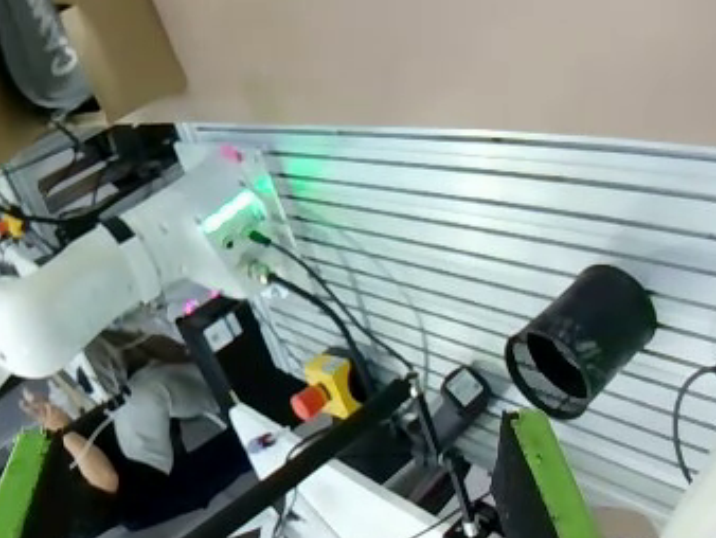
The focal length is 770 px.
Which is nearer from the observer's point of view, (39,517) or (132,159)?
(39,517)

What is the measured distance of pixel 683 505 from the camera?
0.33 meters

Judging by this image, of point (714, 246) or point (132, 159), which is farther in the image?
point (132, 159)

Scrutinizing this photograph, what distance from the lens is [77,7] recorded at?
58.8cm

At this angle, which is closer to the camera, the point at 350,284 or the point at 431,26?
the point at 431,26

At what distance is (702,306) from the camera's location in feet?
1.77

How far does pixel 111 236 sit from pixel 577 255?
0.56 metres

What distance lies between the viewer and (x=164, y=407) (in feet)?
9.17

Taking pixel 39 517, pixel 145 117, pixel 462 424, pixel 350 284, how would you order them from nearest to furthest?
1. pixel 39 517
2. pixel 145 117
3. pixel 462 424
4. pixel 350 284

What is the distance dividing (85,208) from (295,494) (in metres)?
1.67

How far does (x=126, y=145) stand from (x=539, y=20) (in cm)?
271.2

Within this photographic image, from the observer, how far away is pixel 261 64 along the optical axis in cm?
55.9

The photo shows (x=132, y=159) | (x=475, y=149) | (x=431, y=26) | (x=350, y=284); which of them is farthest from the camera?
(x=132, y=159)

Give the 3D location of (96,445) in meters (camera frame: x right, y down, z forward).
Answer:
(-0.968, 0.674, 2.735)

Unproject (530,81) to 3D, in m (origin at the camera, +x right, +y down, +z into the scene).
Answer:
(0.090, -0.094, 0.381)

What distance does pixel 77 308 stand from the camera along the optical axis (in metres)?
0.85

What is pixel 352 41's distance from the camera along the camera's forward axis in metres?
0.47

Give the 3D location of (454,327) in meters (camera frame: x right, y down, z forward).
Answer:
(0.104, 0.062, 0.821)

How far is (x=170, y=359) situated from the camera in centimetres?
290.3

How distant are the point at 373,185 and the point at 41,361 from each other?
42.3cm

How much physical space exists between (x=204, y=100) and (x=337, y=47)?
216mm

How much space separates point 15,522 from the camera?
10.8 cm

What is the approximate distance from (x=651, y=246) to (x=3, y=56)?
25.31 inches
